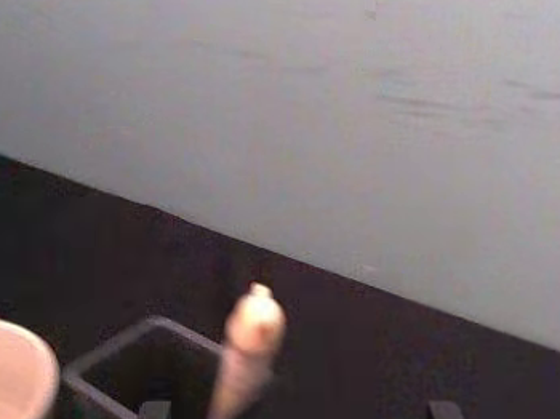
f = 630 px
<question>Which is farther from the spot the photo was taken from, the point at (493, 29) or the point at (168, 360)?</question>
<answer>Looks like the point at (493, 29).</answer>
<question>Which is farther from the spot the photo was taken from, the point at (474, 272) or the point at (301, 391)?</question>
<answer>Looks like the point at (474, 272).</answer>
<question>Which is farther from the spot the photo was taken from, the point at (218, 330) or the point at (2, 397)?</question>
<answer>Looks like the point at (218, 330).</answer>
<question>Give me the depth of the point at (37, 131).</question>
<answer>759 millimetres from the camera.</answer>
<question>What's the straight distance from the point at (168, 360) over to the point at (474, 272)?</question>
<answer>It comes to 297 millimetres.</answer>
